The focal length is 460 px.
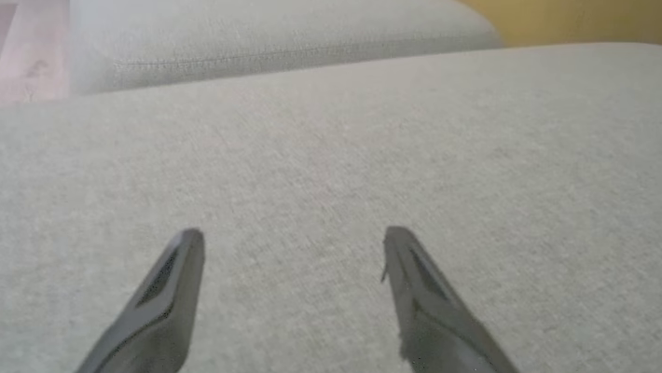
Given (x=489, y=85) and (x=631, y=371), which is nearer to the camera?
(x=631, y=371)

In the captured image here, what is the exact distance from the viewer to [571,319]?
148 mm

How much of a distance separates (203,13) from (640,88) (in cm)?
42.7

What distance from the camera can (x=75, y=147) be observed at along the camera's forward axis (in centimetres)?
21.3

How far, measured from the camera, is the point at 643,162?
23.9 cm

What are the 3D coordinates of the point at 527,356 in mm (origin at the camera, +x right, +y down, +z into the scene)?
(57, 50, 134)

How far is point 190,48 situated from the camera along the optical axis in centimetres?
47.6

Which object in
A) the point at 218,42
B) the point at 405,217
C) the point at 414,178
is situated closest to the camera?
the point at 405,217

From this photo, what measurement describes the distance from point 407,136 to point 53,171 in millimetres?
168

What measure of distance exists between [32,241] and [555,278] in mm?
184

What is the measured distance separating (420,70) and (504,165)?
148 mm

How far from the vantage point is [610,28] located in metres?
0.652

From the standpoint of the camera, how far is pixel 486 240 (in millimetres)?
174

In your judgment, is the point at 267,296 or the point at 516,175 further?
the point at 516,175

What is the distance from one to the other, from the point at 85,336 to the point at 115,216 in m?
0.055

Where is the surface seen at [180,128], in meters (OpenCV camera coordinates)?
(-0.079, -0.031, 0.236)

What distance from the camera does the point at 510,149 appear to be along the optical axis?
0.234 m

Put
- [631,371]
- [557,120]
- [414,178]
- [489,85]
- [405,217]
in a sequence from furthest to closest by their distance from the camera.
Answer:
[489,85] → [557,120] → [414,178] → [405,217] → [631,371]

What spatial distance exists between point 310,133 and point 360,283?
0.105 meters

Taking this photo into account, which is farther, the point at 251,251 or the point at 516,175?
the point at 516,175

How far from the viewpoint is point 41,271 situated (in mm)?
142

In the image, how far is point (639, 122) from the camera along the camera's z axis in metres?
0.284

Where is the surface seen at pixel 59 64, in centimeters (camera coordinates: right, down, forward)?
(-80.0, -36.0, 128.9)
